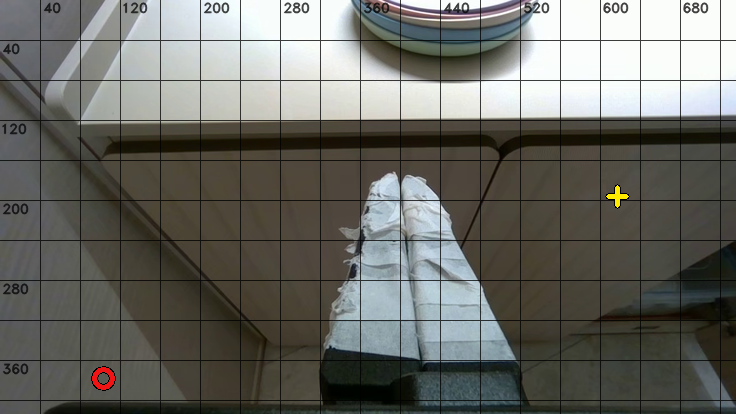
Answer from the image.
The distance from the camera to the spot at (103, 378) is 0.477 metres.
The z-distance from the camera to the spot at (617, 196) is 0.454 metres.
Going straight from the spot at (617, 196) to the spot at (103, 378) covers 0.685 metres.
